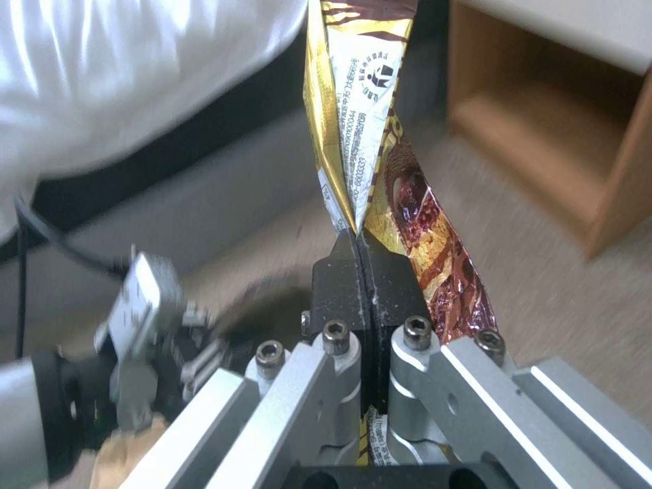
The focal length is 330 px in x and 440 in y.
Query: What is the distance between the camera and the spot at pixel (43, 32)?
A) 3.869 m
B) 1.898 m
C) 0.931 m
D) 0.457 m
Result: D
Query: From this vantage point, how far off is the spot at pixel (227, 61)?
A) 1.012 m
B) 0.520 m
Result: B
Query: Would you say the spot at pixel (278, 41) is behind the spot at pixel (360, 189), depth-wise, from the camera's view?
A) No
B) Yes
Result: B
